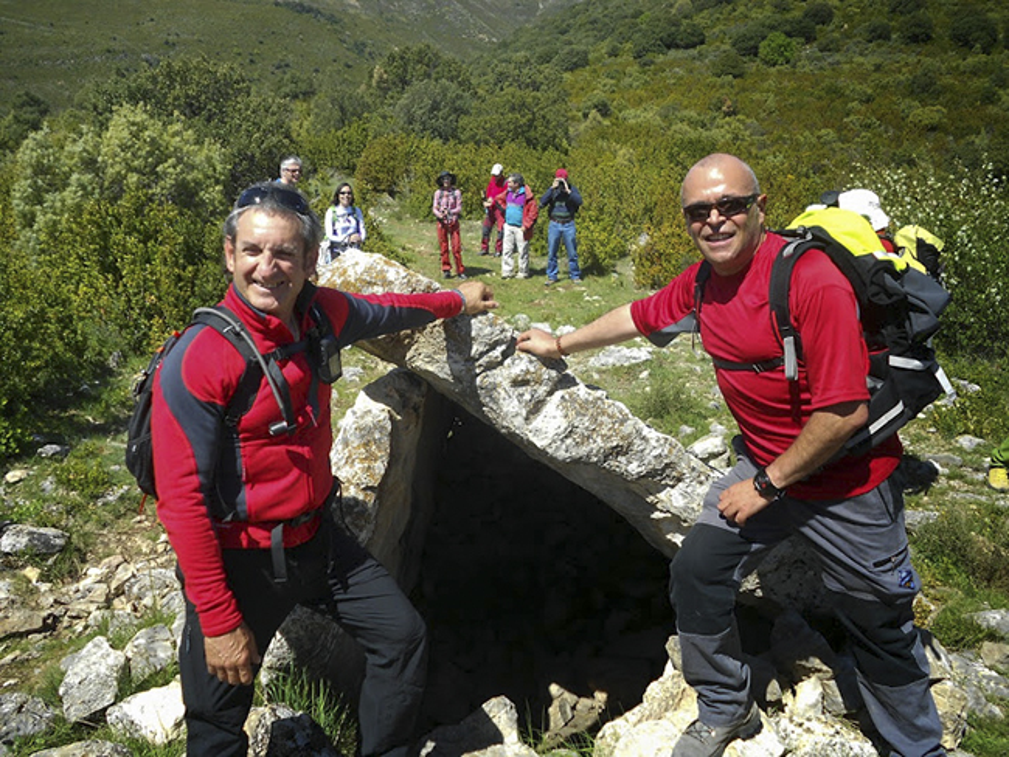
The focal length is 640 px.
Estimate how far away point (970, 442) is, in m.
7.14
